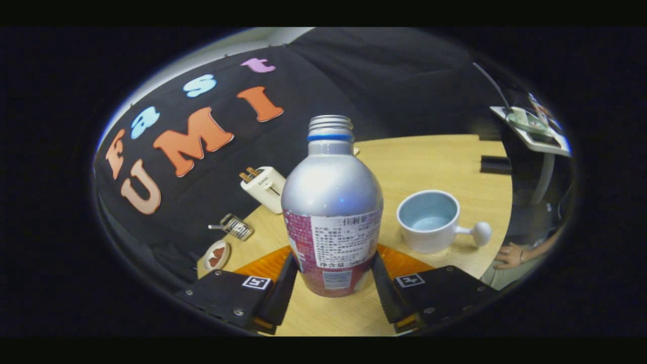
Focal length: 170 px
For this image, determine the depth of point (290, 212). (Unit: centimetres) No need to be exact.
9 centimetres
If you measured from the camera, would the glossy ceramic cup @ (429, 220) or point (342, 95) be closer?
the glossy ceramic cup @ (429, 220)
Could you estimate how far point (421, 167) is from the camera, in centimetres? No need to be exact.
32 centimetres
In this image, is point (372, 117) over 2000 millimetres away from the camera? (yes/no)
no
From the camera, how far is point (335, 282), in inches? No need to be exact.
4 inches
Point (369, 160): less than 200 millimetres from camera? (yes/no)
no
